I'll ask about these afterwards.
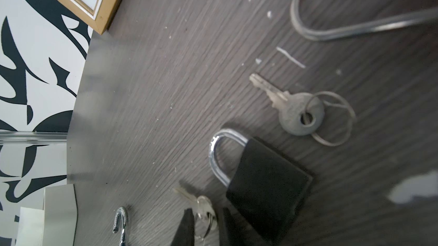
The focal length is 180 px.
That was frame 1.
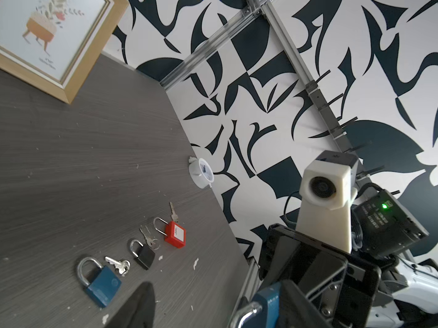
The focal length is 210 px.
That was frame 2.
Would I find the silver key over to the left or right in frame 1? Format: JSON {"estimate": "right"}
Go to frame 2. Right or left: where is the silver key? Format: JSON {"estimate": "left"}
